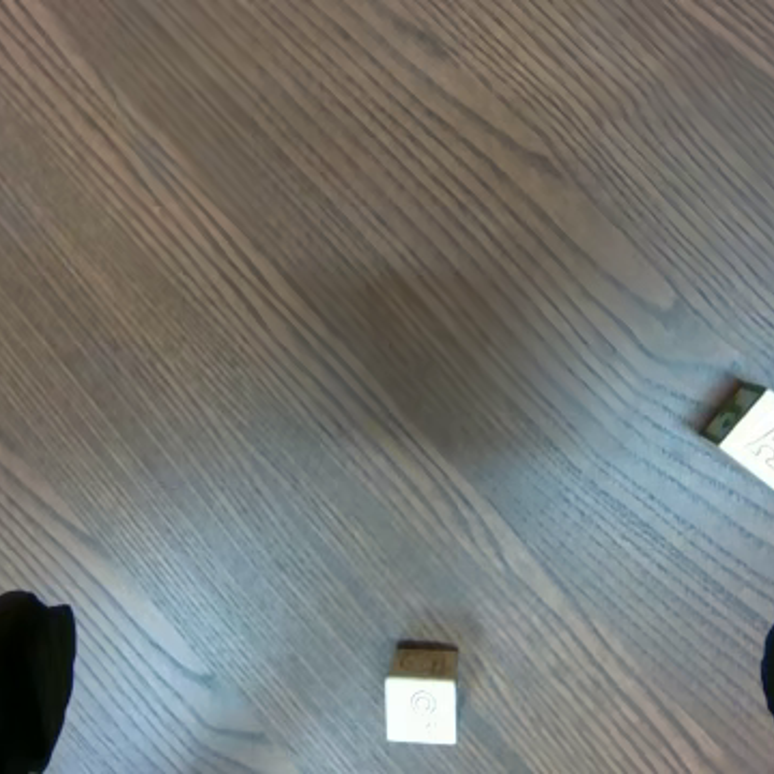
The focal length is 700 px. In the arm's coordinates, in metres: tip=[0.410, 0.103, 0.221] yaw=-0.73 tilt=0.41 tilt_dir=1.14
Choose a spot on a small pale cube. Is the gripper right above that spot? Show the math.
Small pale cube: at (420, 684)
Where the gripper would land: (452, 431)
Offset right in the image ≈ -0.011 m
Offset up in the image ≈ -0.108 m
Image right, in the arm's axes = (cos(yaw), sin(yaw)) = (cos(-0.73), sin(-0.73)) = (0.745, -0.667)
Image up, in the arm's axes = (-sin(yaw), cos(yaw)) = (0.667, 0.745)
Move = offset right × image right + offset up × image up = -0.011 × (0.745, -0.667) + (-0.108) × (0.667, 0.745) = (-0.080, -0.073) m
Goal = tip + move = (0.410, 0.103) + (-0.080, -0.073) = (0.330, 0.030) m
Length of the move = √((-0.080)² + (-0.073)²) = 0.108 m
Lined up (within 0.02 m)? 0.108 ≥ 0.02, so no
